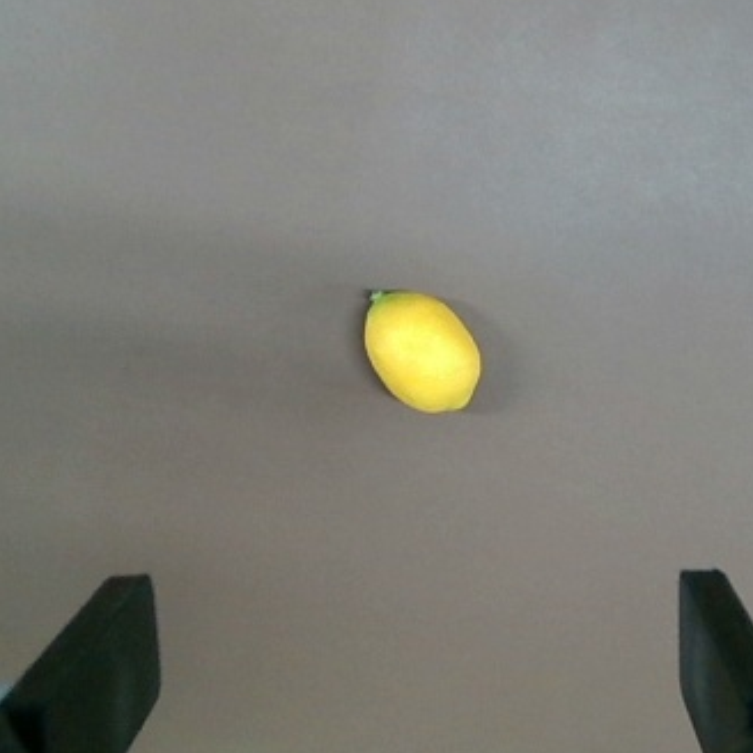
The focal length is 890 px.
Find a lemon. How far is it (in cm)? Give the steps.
Pixel: (418, 343)
Opposite edges: (422, 295), (422, 409)
Span in the image = 409 - 295 = 114 px
Real span ~ 7.3 cm
Depth = focal length * real span / span in the image = 890 * 7.3 / 114 = 57.0 cm
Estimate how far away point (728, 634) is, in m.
0.124
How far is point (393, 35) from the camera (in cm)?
59.0
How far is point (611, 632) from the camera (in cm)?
62.4
